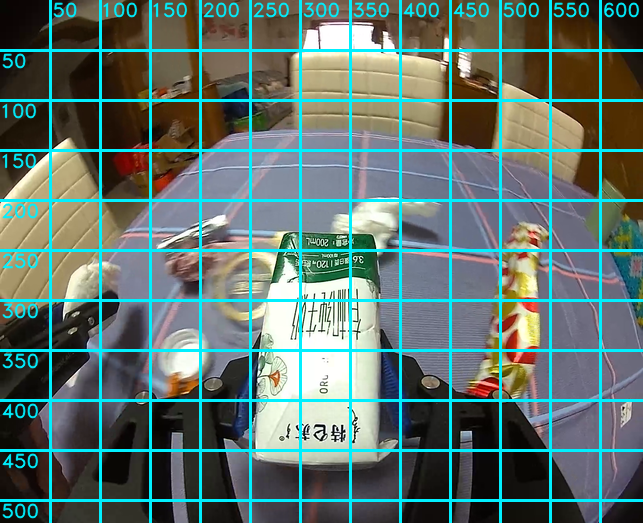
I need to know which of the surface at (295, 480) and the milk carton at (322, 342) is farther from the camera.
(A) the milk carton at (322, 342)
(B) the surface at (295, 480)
(B) the surface at (295, 480)
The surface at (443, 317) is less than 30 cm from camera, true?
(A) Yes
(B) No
(A) Yes
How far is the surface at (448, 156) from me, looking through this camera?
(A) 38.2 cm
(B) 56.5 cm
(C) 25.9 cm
(A) 38.2 cm
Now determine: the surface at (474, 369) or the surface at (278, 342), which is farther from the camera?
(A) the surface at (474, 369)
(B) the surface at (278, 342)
(A) the surface at (474, 369)
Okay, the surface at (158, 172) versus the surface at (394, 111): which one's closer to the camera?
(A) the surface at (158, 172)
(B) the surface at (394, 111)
(B) the surface at (394, 111)
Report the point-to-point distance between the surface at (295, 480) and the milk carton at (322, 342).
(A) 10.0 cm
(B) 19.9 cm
(A) 10.0 cm
